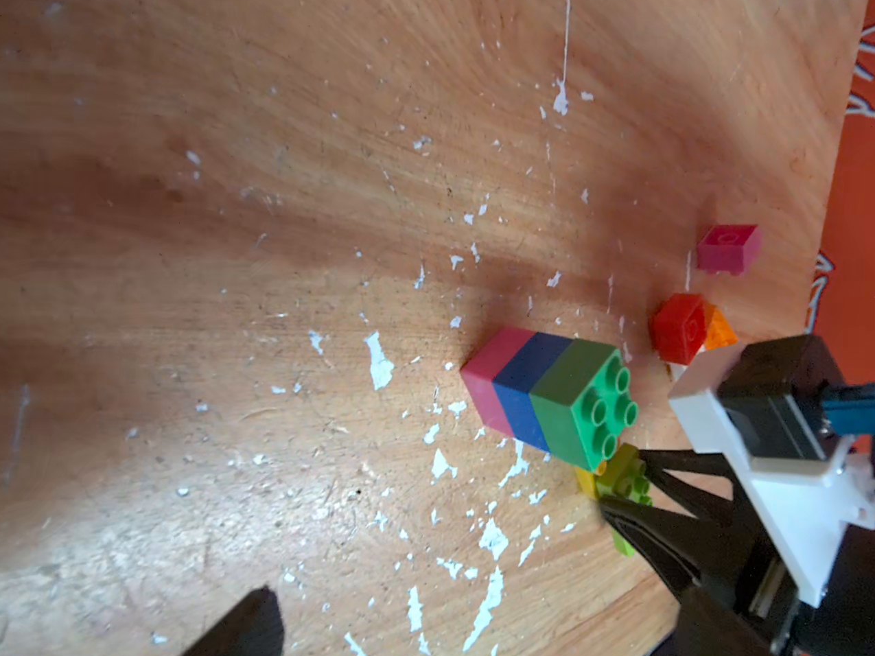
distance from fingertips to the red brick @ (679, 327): 23.5 cm.
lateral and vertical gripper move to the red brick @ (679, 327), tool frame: Right: 12.5 cm, down: 2.9 cm.
